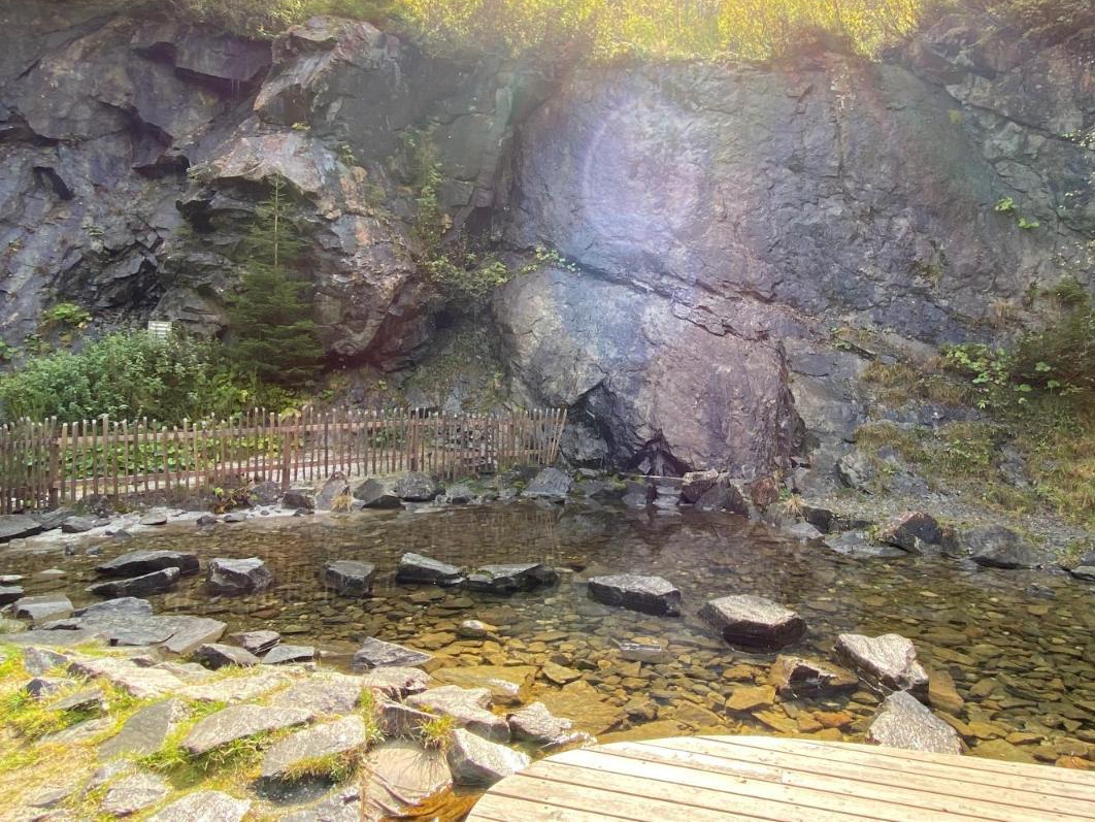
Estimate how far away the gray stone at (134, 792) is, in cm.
321.5
